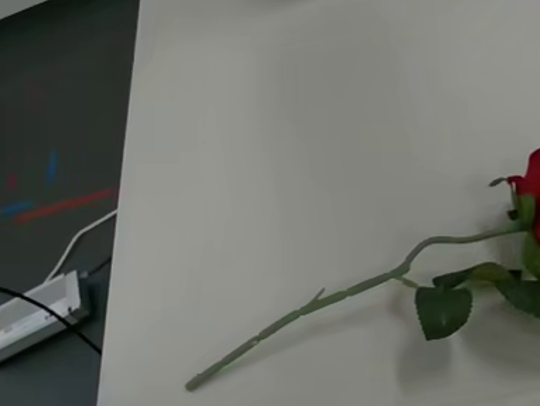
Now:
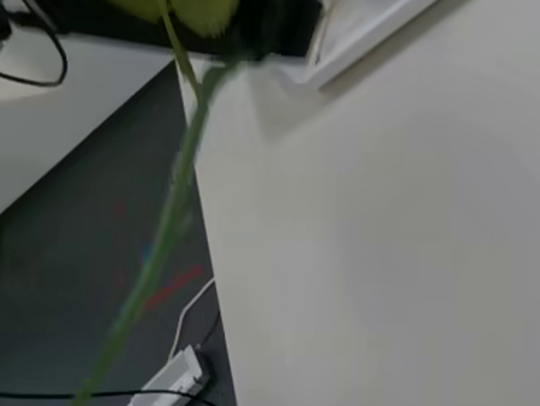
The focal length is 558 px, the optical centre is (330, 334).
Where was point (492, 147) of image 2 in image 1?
[536, 81]
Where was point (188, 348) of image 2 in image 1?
[72, 274]
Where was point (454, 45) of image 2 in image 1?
out of view
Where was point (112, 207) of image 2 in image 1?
[28, 95]
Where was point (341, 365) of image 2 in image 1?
[267, 302]
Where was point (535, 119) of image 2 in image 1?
out of view
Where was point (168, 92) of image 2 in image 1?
out of view
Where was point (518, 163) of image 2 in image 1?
out of view
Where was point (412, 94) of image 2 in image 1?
out of view
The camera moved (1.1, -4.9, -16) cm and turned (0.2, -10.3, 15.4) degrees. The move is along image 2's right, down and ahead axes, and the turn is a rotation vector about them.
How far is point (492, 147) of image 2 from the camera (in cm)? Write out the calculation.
Match in image 1: (536, 81)
Lens distortion: small
Corrected for the turn = (536, 81) rotated by (-0.2, 10.3, -15.4) degrees = (574, 1)
Shift in y = 1 - 147 = -146 px
Pixels from centre = 1 - 334 = -333 px
Depth = (focal length · move down - pixels from centre · move ahead) / shift = (558 · (-4.9) - (-333) · (-16)) / (-146) = (-2734.2 - 5328) / (-146) = -8062.2 / (-146) = 55.2 cm
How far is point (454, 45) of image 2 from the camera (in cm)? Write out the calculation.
Match in image 1: out of view, so can't triangulate
Depth ≈ 62.4 cm
